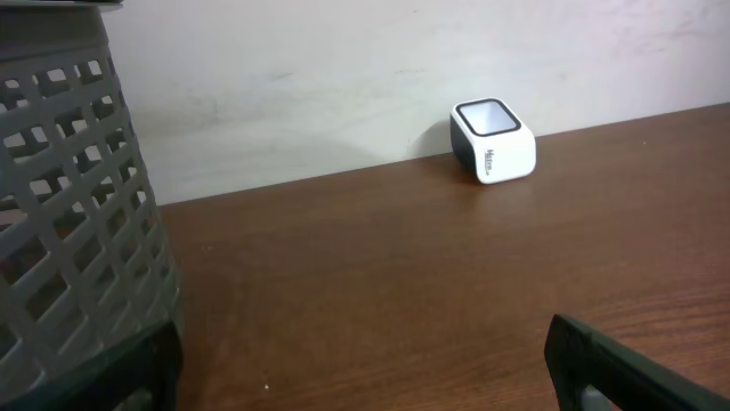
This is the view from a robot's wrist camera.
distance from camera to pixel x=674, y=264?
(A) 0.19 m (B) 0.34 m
B
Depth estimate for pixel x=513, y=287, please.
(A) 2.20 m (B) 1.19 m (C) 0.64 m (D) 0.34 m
D
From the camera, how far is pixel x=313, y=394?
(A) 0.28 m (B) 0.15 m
A
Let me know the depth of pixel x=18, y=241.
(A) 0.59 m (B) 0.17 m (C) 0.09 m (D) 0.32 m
B
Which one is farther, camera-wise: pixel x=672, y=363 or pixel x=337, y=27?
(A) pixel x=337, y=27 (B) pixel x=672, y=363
A
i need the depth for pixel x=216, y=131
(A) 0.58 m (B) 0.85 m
A
